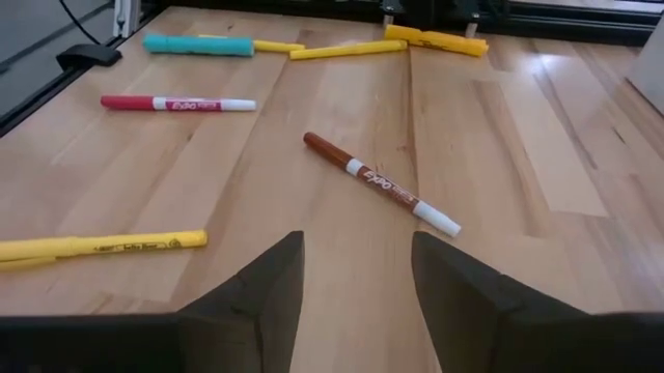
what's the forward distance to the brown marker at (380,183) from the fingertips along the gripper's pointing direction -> Approximately 12.8 cm.
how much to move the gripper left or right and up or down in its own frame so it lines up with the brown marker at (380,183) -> Move 2.5 cm to the right and 2.5 cm down.
